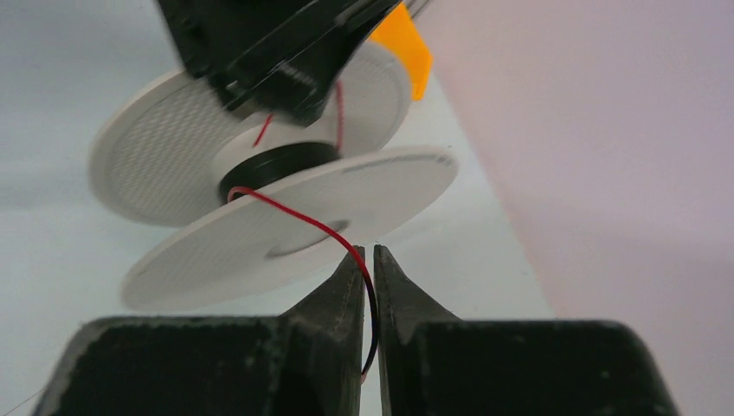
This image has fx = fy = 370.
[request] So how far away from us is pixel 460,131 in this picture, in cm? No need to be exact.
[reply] 71 centimeters.
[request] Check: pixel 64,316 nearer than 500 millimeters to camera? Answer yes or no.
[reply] Yes.
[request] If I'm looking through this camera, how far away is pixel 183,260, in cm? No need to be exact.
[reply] 16 centimeters.
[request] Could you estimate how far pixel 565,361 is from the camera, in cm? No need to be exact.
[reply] 3 centimeters.
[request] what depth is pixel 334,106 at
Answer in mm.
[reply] 214 millimeters.
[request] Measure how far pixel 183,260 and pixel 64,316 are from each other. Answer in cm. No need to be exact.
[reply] 17 centimeters.
